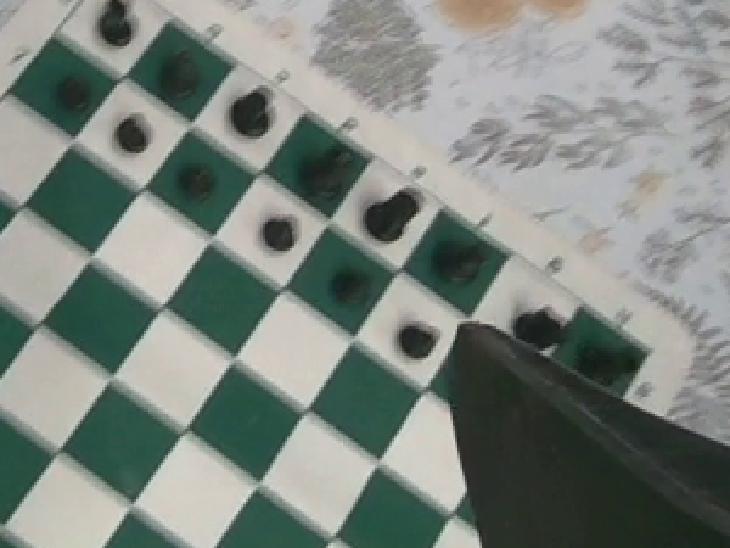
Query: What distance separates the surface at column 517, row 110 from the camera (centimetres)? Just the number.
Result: 50.3
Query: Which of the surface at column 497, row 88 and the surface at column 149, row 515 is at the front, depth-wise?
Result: surface at column 149, row 515
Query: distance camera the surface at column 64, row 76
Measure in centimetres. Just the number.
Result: 44.4
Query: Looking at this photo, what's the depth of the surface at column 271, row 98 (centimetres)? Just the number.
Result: 46.8
